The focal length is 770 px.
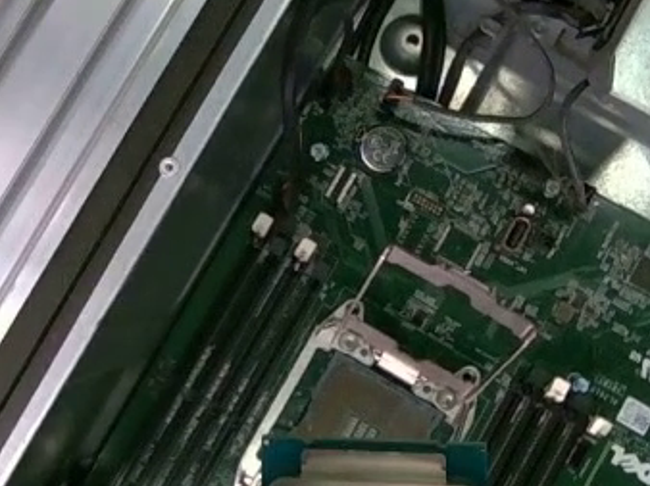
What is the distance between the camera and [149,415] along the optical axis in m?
0.33

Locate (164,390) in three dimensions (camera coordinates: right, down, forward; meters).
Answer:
(-0.068, 0.062, 0.325)

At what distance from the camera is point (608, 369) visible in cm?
32.8

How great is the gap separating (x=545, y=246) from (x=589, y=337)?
4.2cm

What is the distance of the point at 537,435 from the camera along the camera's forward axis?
32.6 cm

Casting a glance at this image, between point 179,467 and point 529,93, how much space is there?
0.22 m

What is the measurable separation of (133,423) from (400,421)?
0.11 metres

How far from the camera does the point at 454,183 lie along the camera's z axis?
12.98 inches

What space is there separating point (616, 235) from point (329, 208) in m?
0.12

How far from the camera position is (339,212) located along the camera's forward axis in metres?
0.33

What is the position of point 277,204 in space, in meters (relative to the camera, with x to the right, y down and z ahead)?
(-0.020, -0.017, 0.326)

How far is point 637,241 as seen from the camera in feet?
1.08

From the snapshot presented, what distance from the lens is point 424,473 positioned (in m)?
0.16

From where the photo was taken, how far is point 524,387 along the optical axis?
32.6cm

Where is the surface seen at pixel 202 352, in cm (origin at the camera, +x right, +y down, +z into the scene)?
(-5.2, 4.6, 32.5)

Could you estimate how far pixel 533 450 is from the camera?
32.6 centimetres

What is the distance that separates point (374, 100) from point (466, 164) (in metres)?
0.05
